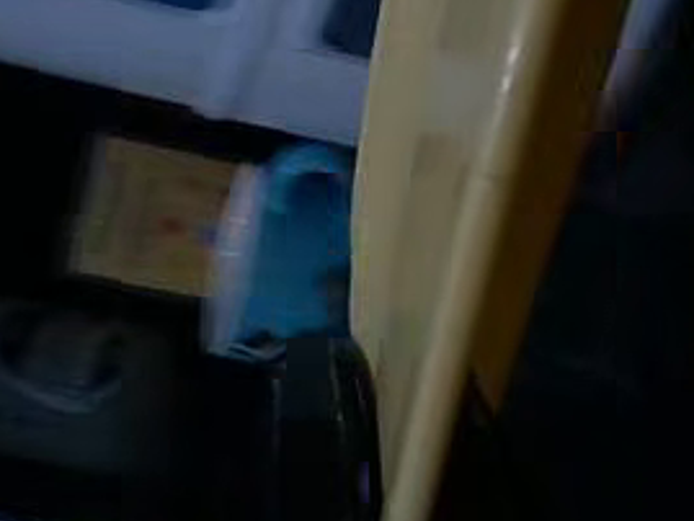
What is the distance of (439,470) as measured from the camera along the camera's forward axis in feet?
0.247

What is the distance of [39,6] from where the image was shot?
0.321 meters

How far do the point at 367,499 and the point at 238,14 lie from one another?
261mm

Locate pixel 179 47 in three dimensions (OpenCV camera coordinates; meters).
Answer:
(-0.054, -0.068, 0.331)

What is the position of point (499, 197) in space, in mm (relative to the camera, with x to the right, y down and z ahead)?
(10, -4, 67)

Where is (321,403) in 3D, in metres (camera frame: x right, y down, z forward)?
(-0.002, 0.012, 0.090)

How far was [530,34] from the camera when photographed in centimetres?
6.4

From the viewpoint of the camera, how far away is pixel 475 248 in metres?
0.069

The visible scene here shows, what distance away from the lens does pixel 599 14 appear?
0.210 ft

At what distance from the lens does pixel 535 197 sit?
0.222 ft

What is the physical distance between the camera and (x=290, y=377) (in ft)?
0.313

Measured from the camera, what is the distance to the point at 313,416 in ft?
0.287

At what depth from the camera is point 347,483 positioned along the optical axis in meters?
0.080
